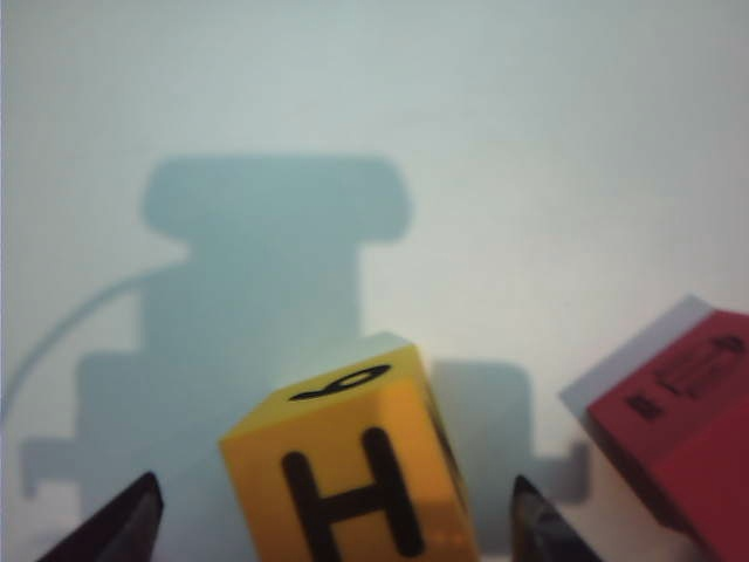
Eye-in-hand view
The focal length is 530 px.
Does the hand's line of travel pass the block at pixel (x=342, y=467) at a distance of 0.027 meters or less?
Yes
